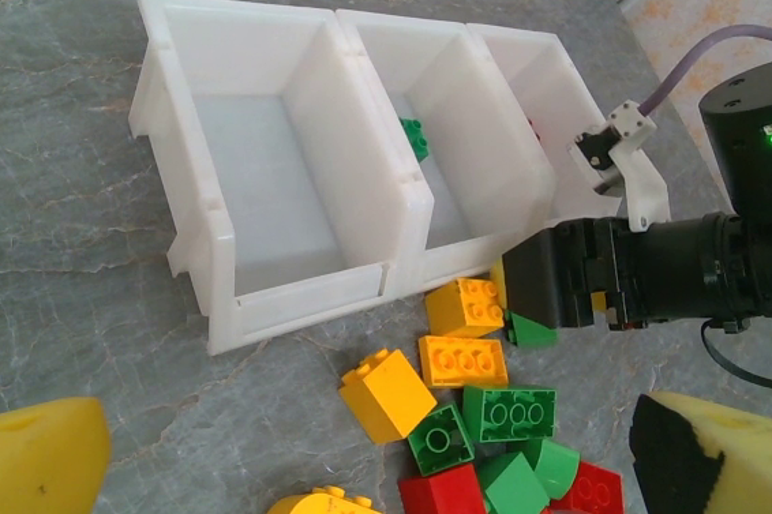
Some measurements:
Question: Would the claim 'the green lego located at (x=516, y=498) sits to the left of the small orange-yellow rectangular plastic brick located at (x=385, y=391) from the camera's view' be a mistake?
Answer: Yes

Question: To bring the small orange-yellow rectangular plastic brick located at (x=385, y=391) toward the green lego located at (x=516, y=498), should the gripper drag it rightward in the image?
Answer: Yes

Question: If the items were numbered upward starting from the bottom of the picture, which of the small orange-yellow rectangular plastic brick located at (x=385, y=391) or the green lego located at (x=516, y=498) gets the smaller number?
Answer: The green lego

